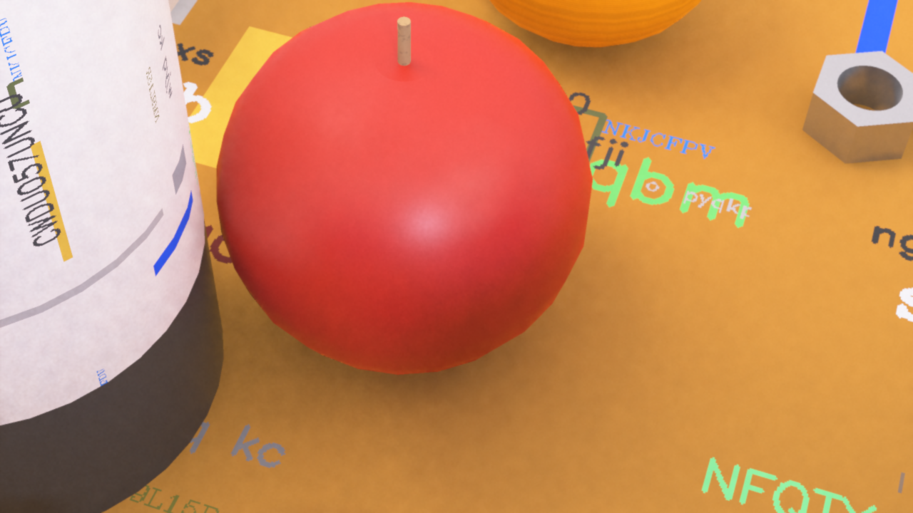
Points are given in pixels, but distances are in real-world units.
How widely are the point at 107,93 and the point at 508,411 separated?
126 mm

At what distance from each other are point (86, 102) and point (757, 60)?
0.22 meters

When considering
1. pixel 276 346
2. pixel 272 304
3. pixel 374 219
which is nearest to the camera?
pixel 374 219

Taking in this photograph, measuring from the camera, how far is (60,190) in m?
0.23

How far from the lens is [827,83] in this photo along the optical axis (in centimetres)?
36.9

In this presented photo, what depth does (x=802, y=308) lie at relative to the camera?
34.0 centimetres

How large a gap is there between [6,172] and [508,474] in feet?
0.43

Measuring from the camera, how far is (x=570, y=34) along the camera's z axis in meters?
0.37

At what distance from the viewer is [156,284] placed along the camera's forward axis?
27.1cm

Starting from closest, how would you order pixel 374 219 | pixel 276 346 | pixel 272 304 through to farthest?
pixel 374 219 < pixel 272 304 < pixel 276 346

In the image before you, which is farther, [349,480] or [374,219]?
[349,480]

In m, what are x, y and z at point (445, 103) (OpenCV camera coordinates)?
(-0.002, -0.029, 0.279)

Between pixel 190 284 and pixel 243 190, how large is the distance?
21mm

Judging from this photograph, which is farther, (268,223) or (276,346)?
(276,346)

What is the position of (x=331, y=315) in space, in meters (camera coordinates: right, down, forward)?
(-0.024, 0.011, 0.285)

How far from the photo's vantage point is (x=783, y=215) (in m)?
0.36

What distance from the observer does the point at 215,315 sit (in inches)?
12.33

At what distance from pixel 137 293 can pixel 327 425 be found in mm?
66

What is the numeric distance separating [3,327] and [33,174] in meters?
0.03

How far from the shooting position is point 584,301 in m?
0.34

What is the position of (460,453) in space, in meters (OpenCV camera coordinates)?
(0.001, 0.042, 0.313)

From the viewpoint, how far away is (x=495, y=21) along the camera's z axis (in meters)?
0.40

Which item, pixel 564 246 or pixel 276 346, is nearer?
pixel 564 246
